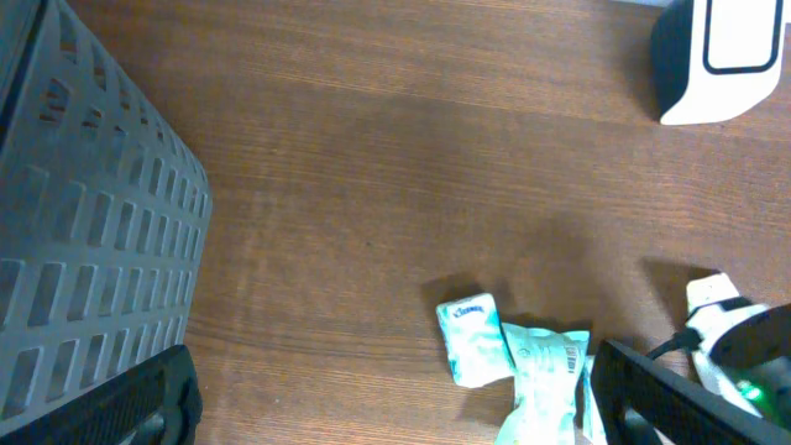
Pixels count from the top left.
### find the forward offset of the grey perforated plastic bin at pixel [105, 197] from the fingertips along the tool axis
12 cm forward.

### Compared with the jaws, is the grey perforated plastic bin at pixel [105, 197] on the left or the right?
My answer: left.

